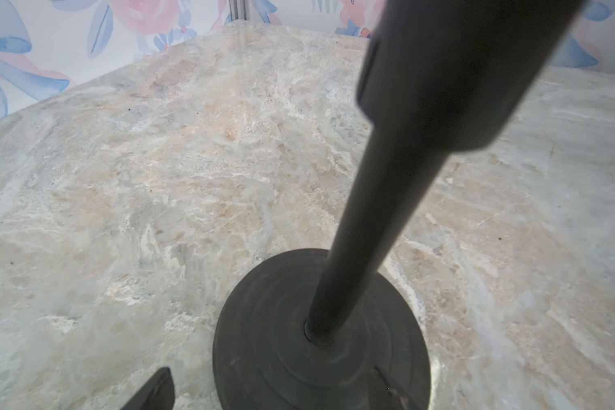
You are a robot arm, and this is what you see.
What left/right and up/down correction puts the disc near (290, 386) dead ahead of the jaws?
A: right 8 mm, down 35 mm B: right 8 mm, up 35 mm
A: right 8 mm, down 35 mm
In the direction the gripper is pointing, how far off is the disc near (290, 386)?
20 mm.
